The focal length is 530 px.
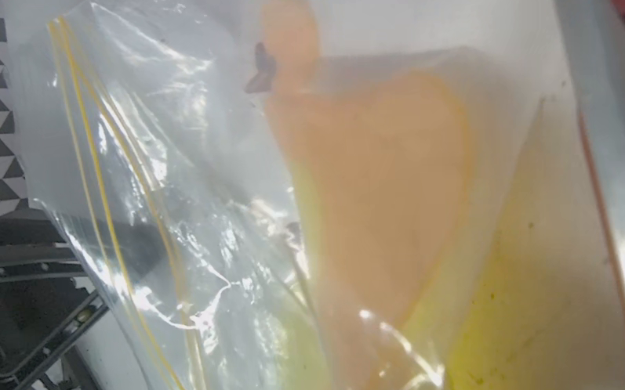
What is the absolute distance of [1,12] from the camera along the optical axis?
0.645 metres

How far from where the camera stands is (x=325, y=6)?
4.72 inches

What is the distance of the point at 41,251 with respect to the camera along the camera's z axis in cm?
23.5

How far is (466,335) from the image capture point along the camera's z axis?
0.108m

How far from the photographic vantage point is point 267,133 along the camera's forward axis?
0.140 meters

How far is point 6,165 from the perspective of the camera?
0.683 m

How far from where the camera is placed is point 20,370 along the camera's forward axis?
0.237 metres
